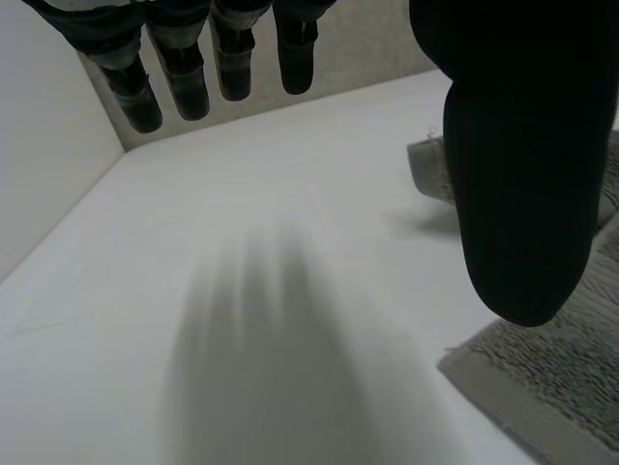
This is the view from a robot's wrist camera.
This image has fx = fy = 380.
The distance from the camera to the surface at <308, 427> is 0.172 meters.
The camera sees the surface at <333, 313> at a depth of 0.229 meters.
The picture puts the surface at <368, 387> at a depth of 0.182 meters.
